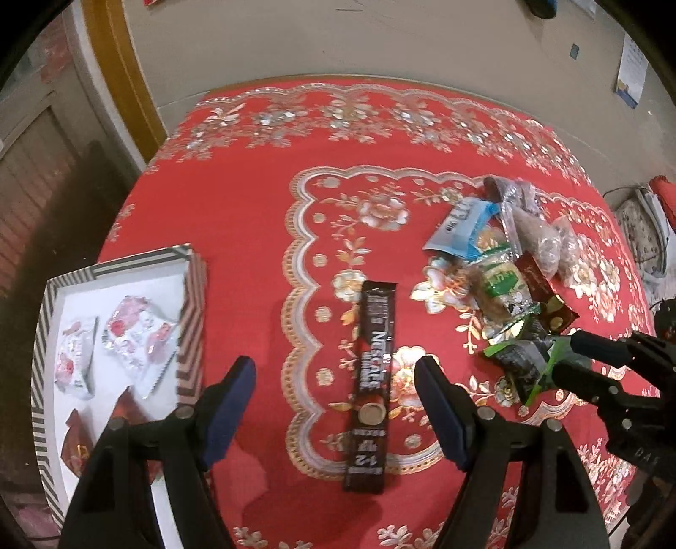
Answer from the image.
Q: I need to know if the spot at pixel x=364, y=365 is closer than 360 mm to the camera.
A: Yep.
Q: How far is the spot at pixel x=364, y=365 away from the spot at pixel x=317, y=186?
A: 174 mm.
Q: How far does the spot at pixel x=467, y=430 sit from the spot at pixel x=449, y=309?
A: 137 mm.
